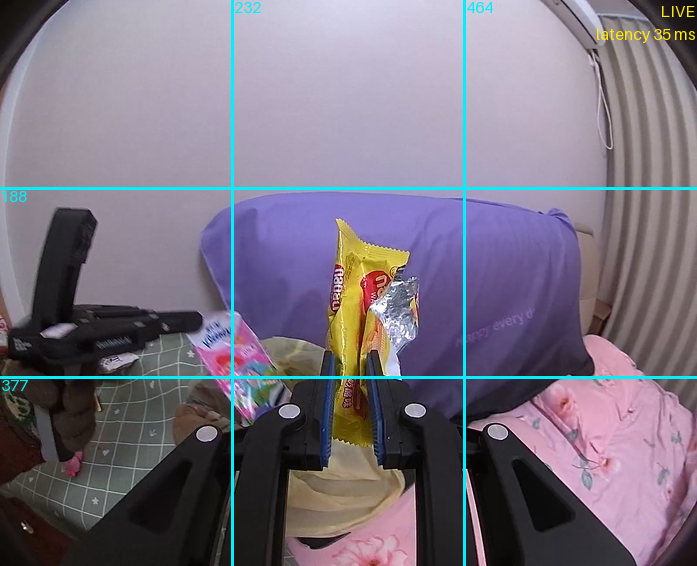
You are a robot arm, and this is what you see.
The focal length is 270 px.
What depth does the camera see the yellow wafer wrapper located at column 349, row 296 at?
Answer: approximately 12.4 cm
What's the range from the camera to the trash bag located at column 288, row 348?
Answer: approximately 31.5 cm
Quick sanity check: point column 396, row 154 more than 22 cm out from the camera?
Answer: yes
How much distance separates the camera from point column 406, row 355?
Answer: approximately 47.3 cm
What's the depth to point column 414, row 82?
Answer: approximately 44.6 cm
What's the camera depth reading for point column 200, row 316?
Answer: approximately 21.5 cm
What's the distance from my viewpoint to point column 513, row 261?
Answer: approximately 54.7 cm
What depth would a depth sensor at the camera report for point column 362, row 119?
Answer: approximately 44.8 cm
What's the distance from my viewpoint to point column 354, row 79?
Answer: approximately 40.7 cm
